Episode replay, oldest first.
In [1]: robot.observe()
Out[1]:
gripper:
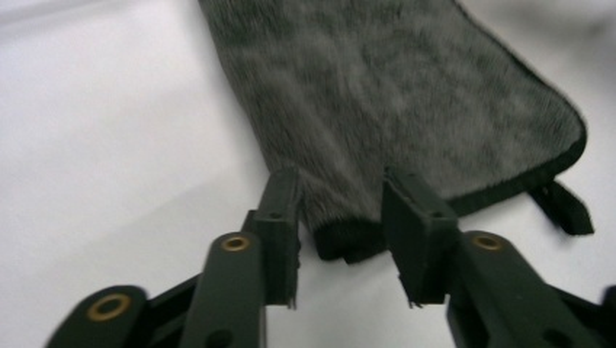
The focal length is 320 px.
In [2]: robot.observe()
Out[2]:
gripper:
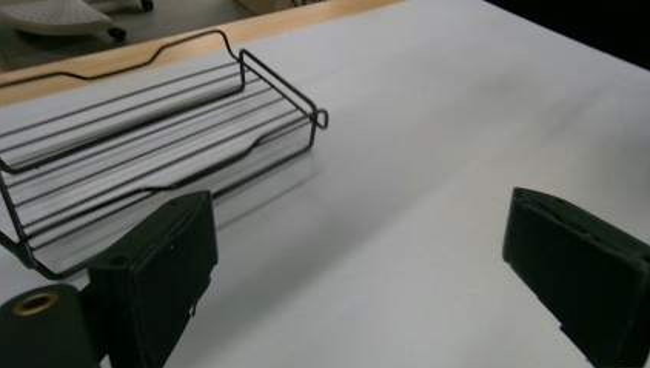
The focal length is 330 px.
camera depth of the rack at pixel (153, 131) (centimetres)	28.2
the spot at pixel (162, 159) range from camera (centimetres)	26.3
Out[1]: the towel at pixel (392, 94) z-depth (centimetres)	16.2
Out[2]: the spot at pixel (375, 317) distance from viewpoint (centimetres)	19.6
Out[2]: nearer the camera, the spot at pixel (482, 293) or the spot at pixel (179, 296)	spot at pixel (179, 296)
